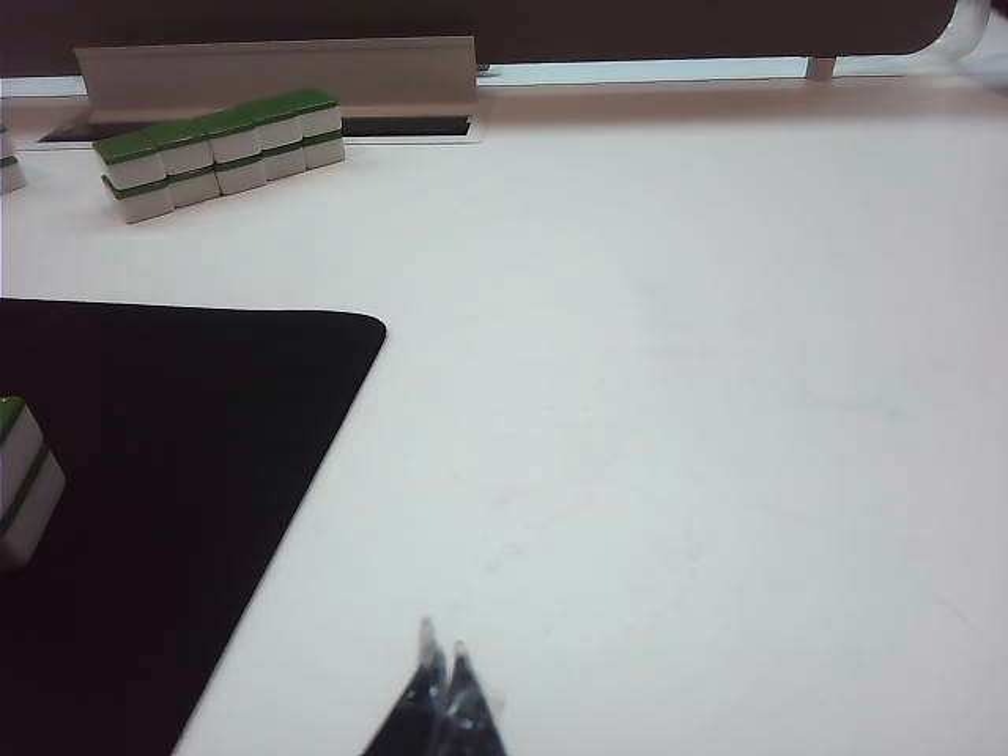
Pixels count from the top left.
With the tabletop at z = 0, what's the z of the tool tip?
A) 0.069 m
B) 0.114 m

B

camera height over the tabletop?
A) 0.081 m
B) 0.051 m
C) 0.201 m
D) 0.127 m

C

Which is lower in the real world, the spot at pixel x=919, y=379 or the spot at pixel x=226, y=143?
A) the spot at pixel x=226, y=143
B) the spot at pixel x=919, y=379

B

